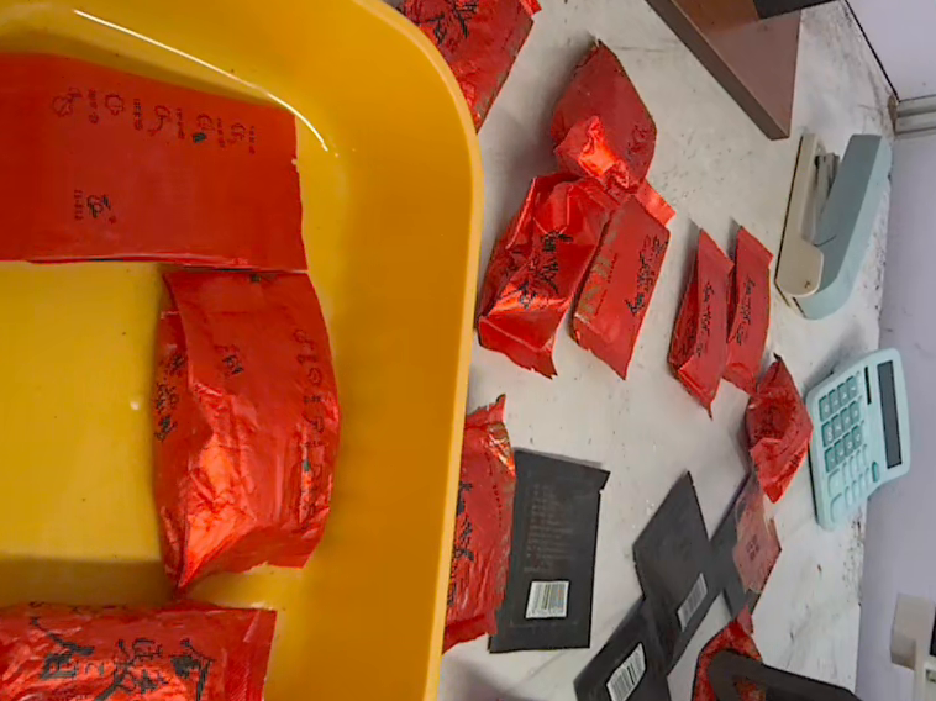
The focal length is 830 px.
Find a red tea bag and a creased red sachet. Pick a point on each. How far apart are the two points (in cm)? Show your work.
Red tea bag: at (247, 418), depth ≈ 26.3 cm
Creased red sachet: at (487, 459), depth ≈ 36.1 cm
Offset across the image ≈ 7.7 cm
Depth offset = 36.1 - 26.3 = 9.8 cm
Straight-line distance = √(offset across the image² + depth offset²) = √(7.7² + 9.8²) = 12.5 cm
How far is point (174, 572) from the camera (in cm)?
26.0
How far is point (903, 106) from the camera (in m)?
0.946
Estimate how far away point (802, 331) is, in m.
0.709
